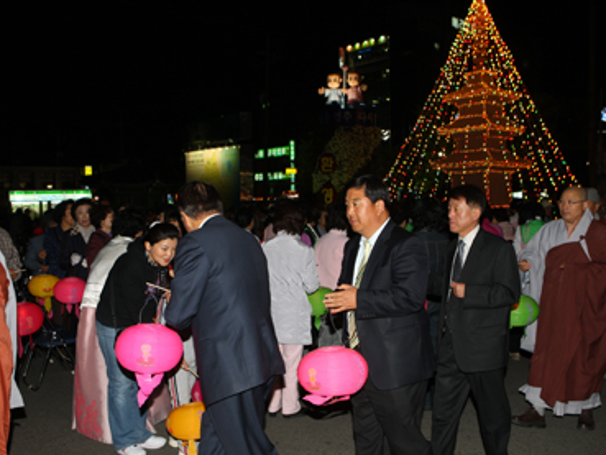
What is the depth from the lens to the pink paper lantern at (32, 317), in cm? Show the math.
Edge pixels: (29, 301), (29, 335)
Real size parallel to the image plane ~ 30.7 cm
Size in the image = 335 - 301 = 34 px
Focal length ~ 540 px
Distance from the camera = focal length * real size / size in the image = 540 * 30.7 / 34 = 487.6 cm
